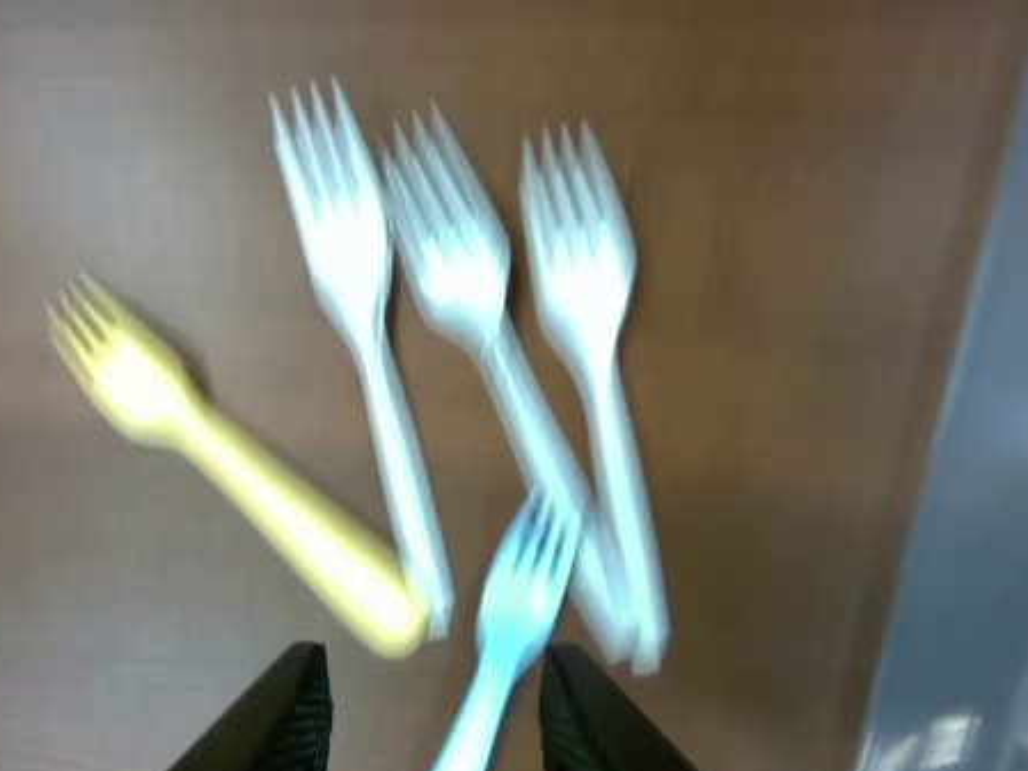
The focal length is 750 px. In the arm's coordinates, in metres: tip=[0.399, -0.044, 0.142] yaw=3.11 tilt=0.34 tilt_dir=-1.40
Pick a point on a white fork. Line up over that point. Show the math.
White fork: at (333, 184)
Where the gripper would land: (472, 458)
Error right in the image ≈ -0.046 m
Error up in the image ≈ 0.088 m
Image right, in the arm's axes = (cos(yaw), sin(yaw)) = (cos(3.11), sin(3.11)) = (-1.000, 0.032)
Image up, in the arm's axes = (-sin(yaw), cos(yaw)) = (-0.032, -1.000)
Move = error right × image right + error up × image up = -0.046 × (-1.000, 0.032) + 0.088 × (-0.032, -1.000) = (0.043, -0.089) m
New position = tip + move = (0.399, -0.044) + (0.043, -0.089) = (0.442, -0.133) m
Distance to move = √(0.043² + (-0.089)²) = 0.099 m
Lined up before the move (within 0.02 m)? 0.099 ≥ 0.02, so no
